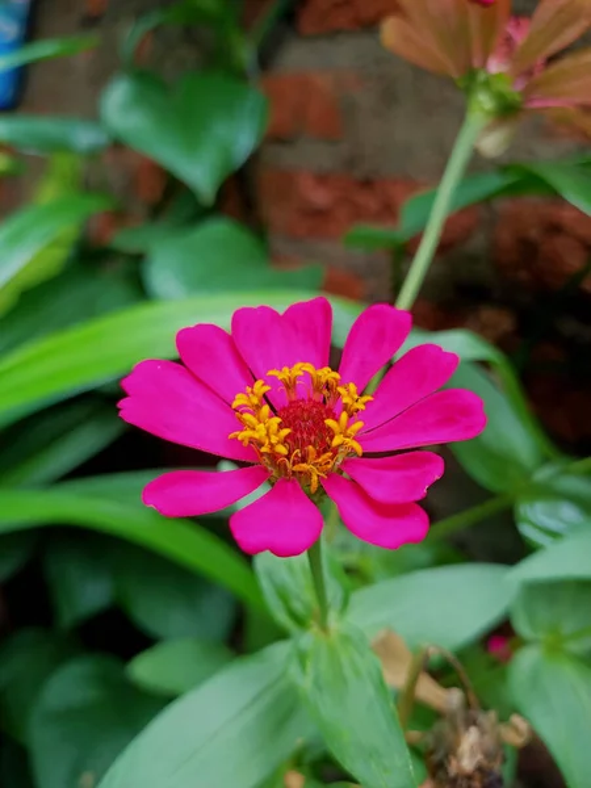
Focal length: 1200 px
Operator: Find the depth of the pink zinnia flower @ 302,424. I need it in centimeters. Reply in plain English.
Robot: In camera coordinates, the pink zinnia flower @ 302,424 has a depth of 22.0 cm.
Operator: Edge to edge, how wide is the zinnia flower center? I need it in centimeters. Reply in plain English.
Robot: The width across the zinnia flower center works out to 2.3 cm.
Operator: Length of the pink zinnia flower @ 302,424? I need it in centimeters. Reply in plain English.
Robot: Measured along its longest side, the pink zinnia flower @ 302,424 is about 6.3 cm.
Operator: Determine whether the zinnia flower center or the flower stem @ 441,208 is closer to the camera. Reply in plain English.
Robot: Looking at the zinnia flower center and the flower stem @ 441,208, the camera sits closer to the zinnia flower center.
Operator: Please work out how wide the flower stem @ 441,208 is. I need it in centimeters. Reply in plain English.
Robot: Measured across, the flower stem @ 441,208 comes to 0.4 cm.
